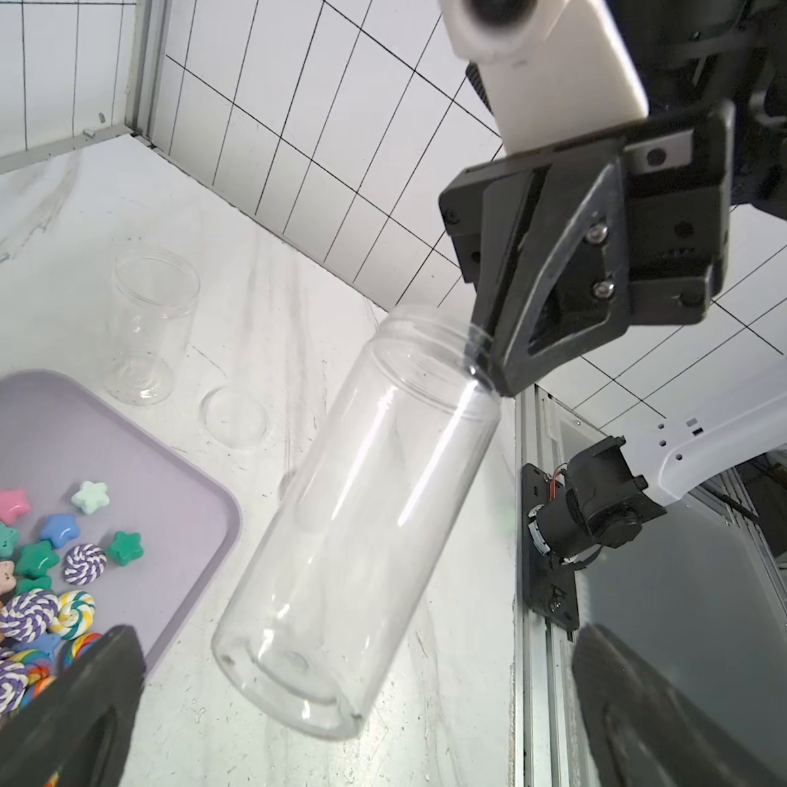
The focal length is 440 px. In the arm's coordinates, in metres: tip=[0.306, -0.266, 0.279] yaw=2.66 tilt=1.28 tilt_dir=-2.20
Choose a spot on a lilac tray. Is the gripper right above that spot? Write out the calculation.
Lilac tray: pixel (36, 438)
Going straight down, the gripper lands at: (160, 781)
Offset right in the image: about -0.146 m
Offset up in the image: about 0.184 m
Image right, in the arm's axes = (cos(yaw), sin(yaw)) = (cos(2.66), sin(2.66)) = (-0.886, 0.463)
Image up, in the arm's axes = (-sin(yaw), cos(yaw)) = (-0.463, -0.886)
Move = offset right * image right + offset up * image up = -0.146 * (-0.886, 0.463) + 0.184 * (-0.463, -0.886) = (0.044, -0.231) m
Target = tip + move = (0.306, -0.266) + (0.044, -0.231) = (0.350, -0.497) m
Length of the move = sqrt(0.044^2 + (-0.231)^2) = 0.235 m
Lined up (within 0.02 m)? 0.235 >= 0.02, so no
